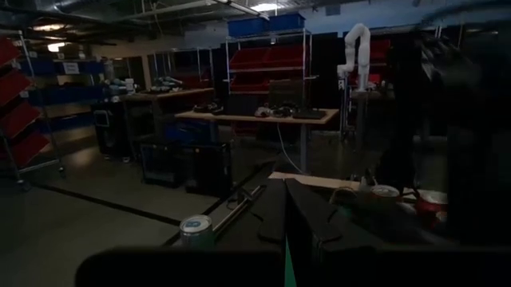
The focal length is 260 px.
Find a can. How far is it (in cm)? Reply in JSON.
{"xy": [196, 226], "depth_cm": 42.7}
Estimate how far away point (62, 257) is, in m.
1.860
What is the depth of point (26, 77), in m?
3.108
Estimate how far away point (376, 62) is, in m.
3.612
